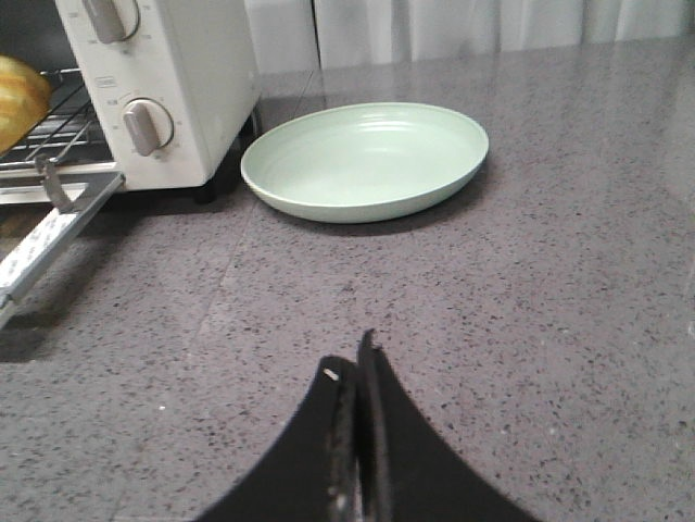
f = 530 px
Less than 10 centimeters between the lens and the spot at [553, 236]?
no

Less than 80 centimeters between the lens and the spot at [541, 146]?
yes

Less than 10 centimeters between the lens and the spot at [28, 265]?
no

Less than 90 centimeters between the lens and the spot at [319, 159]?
yes

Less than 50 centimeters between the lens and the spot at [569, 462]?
yes

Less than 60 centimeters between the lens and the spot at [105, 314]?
yes

